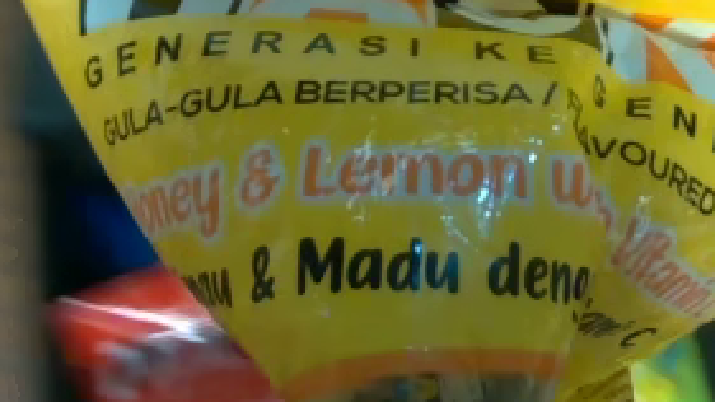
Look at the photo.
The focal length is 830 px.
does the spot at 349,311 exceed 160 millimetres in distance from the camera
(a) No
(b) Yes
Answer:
a
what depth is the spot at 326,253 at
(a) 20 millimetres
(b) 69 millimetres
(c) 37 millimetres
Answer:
b
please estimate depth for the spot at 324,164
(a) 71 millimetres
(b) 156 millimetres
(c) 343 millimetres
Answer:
a
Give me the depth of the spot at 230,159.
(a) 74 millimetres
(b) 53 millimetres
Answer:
a
